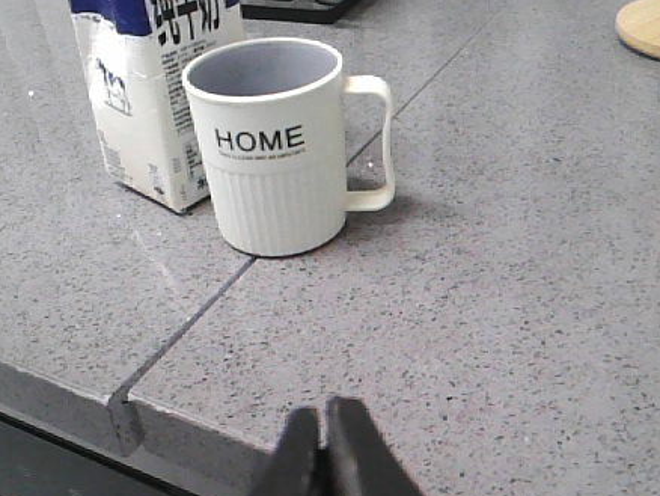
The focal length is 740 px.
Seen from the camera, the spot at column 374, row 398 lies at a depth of 32 cm.
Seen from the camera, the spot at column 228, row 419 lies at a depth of 32 cm.
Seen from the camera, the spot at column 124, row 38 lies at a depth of 39 cm.
